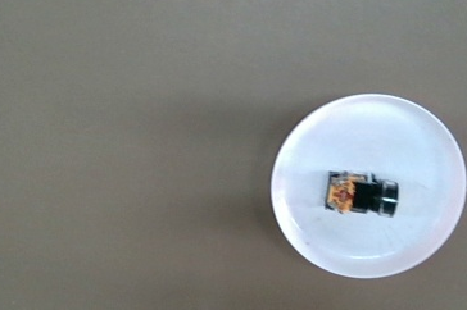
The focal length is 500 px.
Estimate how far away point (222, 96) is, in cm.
48.1
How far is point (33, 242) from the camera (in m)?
0.532
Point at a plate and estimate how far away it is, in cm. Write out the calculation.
Pixel: (385, 137)
Edges: (271, 185), (466, 185)
Apparent size = 466 - 271 = 195 px
Real size ≈ 18.6 cm
Depth = focal length * real size / apparent size = 500 * 18.6 / 195 = 47.7 cm
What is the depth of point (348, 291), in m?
0.523
